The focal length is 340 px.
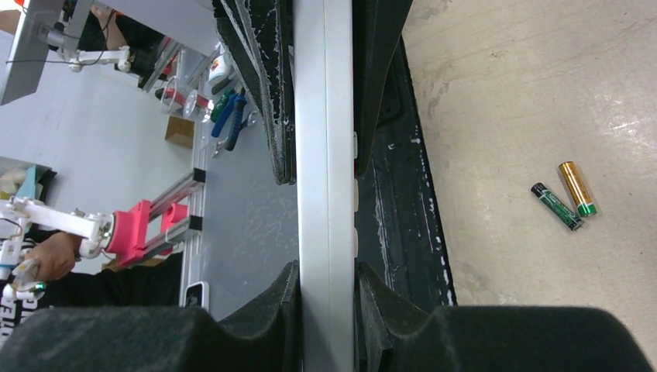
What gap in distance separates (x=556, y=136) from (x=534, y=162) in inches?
1.00

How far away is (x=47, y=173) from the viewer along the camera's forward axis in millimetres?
1850

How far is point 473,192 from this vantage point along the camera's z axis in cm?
31.1

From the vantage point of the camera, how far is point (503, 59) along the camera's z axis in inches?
12.47

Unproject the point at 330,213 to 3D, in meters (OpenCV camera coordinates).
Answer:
(-0.001, 0.007, 0.110)

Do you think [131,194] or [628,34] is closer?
[628,34]

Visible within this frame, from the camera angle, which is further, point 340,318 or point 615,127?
point 615,127

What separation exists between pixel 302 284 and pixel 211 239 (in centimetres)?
62.2

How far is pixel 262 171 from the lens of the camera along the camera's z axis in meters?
0.58

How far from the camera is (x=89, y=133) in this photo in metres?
2.07

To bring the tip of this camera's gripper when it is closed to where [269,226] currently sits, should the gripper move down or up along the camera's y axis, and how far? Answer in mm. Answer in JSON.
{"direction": "down", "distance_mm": 30}

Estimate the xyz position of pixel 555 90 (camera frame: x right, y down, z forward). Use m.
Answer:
(0.185, -0.084, 0.279)

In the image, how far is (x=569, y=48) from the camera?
0.913 ft

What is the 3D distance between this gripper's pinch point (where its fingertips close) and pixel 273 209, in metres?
0.39

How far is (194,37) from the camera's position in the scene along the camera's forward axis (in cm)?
87.5

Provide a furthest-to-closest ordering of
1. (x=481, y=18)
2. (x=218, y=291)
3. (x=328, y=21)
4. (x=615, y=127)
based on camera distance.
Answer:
(x=218, y=291)
(x=481, y=18)
(x=615, y=127)
(x=328, y=21)

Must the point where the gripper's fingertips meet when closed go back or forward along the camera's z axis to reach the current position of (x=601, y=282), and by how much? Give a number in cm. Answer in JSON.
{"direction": "forward", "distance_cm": 8.4}

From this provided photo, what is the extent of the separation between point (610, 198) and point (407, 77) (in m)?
0.24

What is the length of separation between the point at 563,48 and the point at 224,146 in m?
0.59

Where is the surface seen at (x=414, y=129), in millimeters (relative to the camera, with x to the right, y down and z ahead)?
(88, -68, 373)

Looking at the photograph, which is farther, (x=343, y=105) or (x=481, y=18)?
(x=481, y=18)

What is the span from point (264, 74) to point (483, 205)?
0.845 feet

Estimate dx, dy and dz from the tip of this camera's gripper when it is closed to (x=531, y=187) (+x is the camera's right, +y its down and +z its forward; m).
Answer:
(0.165, -0.029, 0.129)

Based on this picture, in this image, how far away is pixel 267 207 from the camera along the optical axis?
1.783 feet

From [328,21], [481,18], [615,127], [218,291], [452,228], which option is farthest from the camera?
[218,291]

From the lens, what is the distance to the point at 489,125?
12.37 inches

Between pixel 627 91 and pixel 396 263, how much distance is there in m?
0.24
